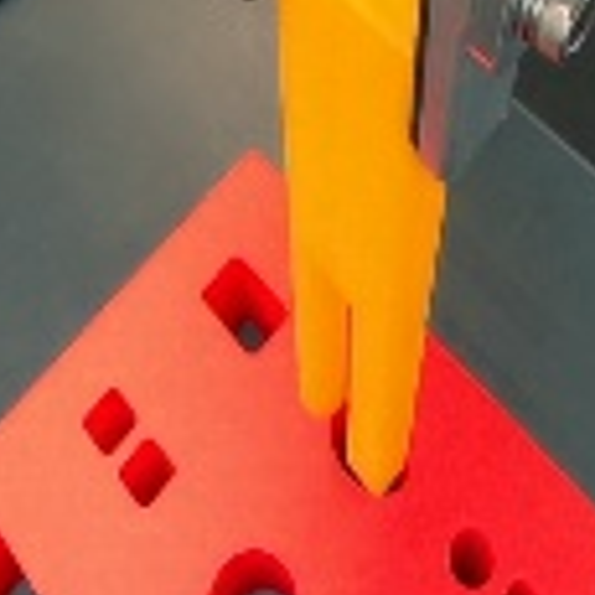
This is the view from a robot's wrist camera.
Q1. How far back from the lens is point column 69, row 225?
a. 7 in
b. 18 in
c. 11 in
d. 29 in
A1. b

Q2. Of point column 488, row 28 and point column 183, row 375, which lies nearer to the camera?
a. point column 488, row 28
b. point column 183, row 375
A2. a

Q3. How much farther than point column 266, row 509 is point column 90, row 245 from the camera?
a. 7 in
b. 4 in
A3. b

